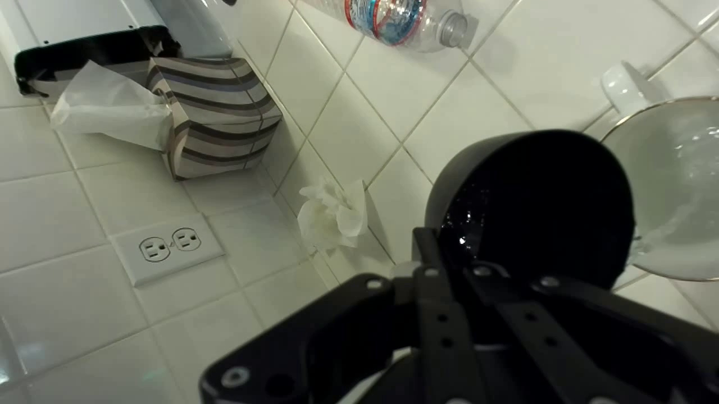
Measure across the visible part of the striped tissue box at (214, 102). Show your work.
Physical span ~ 14.9 cm
Edge pixels: (207, 59), (226, 170)
Span in pixels = sqrt((226 - 207)**2 + (170 - 59)**2) = 113 px
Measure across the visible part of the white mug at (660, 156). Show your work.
Physical span ~ 9.7 cm
Edge pixels: (660, 90), (660, 275)
Span in pixels = 275 - 90 = 185 px
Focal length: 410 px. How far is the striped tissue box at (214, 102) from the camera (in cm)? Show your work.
Distance from the camera = focal length * physical span / span in pixels = 410 * 14.9 / 113 = 54.1 cm
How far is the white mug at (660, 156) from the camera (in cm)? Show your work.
Distance from the camera = focal length * physical span / span in pixels = 410 * 9.7 / 185 = 21.5 cm
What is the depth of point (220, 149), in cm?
53.4
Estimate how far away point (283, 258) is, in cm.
58.2
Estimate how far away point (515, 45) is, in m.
0.34
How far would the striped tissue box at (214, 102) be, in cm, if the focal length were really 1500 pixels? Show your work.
Distance from the camera = focal length * physical span / span in pixels = 1500 * 14.9 / 113 = 197.8 cm
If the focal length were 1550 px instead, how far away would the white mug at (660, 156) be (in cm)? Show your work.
Distance from the camera = focal length * physical span / span in pixels = 1550 * 9.7 / 185 = 81.3 cm
